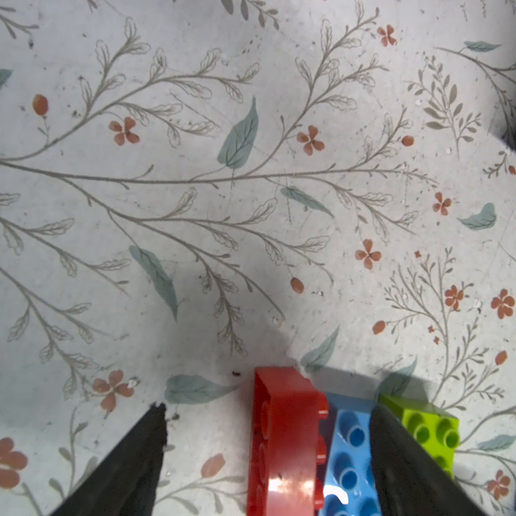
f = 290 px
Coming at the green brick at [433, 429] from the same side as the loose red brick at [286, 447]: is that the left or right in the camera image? left
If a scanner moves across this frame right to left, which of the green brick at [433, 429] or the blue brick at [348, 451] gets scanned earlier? the green brick
